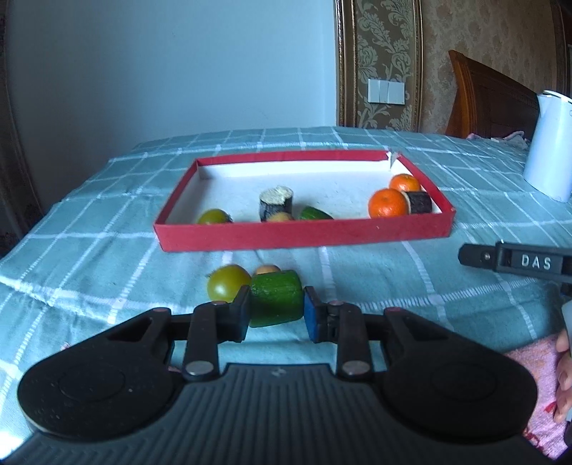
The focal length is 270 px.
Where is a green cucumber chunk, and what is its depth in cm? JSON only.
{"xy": [275, 298], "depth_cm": 14.5}
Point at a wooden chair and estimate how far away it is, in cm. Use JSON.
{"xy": [490, 100], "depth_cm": 93.1}
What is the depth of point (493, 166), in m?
0.464
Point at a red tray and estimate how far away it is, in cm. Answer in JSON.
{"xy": [304, 233], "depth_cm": 24.4}
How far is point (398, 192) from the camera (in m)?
0.267
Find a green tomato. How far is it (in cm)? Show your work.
Position in the image: (213, 216)
Edges: (199, 217), (229, 215)
Size in the image = sqrt((229 - 199)**2 + (217 - 215)**2) = 30 px
Physical size ~ 3.0 cm
Depth = focal length * physical size / size in the image = 270 * 3.0 / 30 = 27.0 cm
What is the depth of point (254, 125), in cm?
89.2
